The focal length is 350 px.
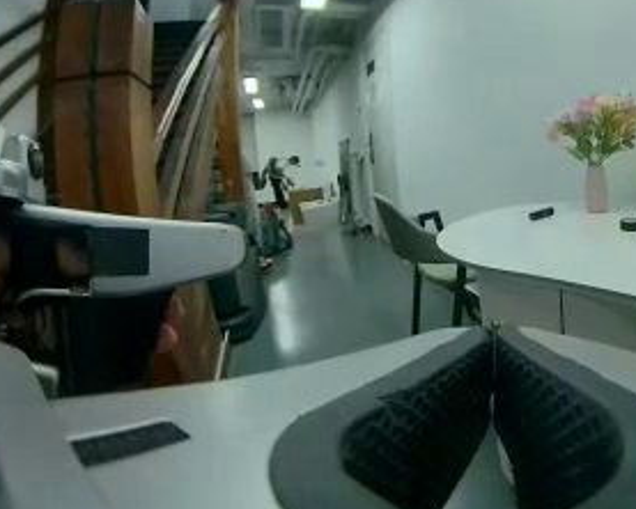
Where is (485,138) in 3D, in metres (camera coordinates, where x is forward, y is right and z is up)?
(1.464, 0.766, 0.537)

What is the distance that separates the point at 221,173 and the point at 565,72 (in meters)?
2.46

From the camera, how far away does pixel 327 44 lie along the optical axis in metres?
3.87

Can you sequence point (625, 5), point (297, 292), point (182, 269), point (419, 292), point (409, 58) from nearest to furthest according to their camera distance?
point (182, 269), point (625, 5), point (419, 292), point (409, 58), point (297, 292)

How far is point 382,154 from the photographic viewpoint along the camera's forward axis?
10.650 ft

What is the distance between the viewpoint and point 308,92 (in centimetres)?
434.4

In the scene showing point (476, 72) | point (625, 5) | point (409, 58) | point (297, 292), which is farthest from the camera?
point (297, 292)

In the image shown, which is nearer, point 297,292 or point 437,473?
point 437,473

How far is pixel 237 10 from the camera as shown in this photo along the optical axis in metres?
2.48

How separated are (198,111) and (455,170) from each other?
134.8cm

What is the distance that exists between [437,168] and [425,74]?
633 millimetres

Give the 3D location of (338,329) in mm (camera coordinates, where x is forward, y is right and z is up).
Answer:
(2238, 111, -446)

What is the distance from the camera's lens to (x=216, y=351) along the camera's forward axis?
6.212 feet

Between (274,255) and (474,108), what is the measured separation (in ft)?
9.66

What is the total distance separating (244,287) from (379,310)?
83.2cm

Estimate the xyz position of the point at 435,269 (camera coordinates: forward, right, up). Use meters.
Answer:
(1.515, 0.496, -0.080)

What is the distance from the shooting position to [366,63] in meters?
3.30

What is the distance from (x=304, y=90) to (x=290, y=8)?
4.314ft

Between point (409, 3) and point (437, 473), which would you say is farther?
point (409, 3)

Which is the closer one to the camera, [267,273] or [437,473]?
[437,473]

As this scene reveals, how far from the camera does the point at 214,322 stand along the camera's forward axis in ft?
6.51

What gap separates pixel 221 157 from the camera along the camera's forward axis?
8.976 feet

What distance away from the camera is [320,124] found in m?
4.62
